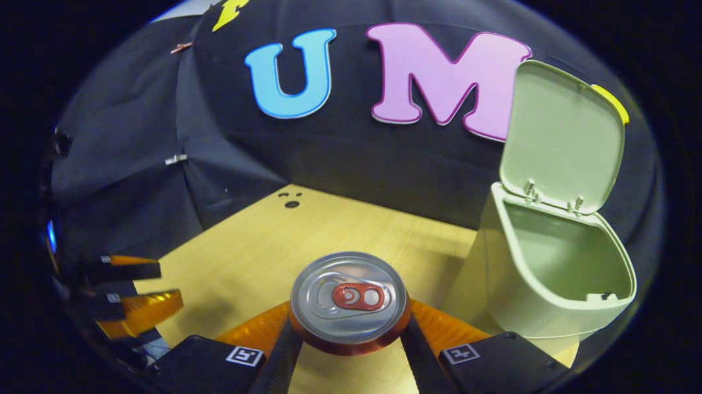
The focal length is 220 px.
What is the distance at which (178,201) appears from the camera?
27.94 inches

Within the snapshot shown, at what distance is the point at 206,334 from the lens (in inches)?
9.51

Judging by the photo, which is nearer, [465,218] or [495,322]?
[495,322]

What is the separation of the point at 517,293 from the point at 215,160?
3.172 feet

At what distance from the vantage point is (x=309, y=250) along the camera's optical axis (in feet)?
1.63

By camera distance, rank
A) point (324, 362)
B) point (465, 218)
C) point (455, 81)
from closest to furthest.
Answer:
point (324, 362) < point (455, 81) < point (465, 218)

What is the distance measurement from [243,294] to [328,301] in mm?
391

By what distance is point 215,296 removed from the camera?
335 mm

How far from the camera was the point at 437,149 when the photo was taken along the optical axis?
0.45 meters

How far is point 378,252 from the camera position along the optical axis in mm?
487

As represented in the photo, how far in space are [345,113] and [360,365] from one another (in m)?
0.60

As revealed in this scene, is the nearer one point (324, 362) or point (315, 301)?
point (315, 301)

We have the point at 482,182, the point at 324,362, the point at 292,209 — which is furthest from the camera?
the point at 292,209

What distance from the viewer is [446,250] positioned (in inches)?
19.04

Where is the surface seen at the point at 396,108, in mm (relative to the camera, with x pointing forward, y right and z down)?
(429, 101, -228)

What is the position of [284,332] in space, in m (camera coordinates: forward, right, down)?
(0.083, -0.034, 0.079)

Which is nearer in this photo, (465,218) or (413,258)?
(413,258)

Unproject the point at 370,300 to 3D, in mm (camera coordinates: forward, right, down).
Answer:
(80, 9, 50)

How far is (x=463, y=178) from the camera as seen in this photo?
1.503 ft

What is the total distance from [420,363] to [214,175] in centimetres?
96.1

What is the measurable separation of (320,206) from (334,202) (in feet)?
0.17

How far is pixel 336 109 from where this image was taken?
0.50 metres

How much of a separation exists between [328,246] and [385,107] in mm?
406
